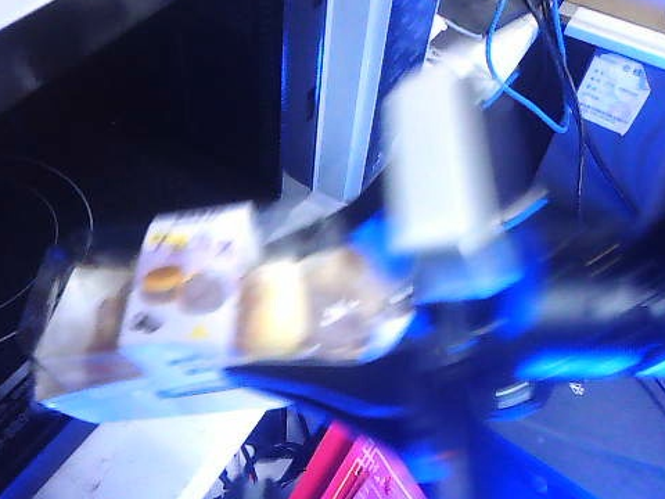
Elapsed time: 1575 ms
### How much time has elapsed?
The elapsed time is 1575 ms.

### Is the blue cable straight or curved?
The blue cable is curved.

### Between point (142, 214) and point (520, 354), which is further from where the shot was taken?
Point (142, 214).

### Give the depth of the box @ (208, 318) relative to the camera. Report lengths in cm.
22.1 cm.

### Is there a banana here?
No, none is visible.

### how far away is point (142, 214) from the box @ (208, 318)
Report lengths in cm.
21.7 cm.

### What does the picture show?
A blurry view of a dark gripper by a clear package of baked-looking food with a printed label, with cables and a red item nearby.

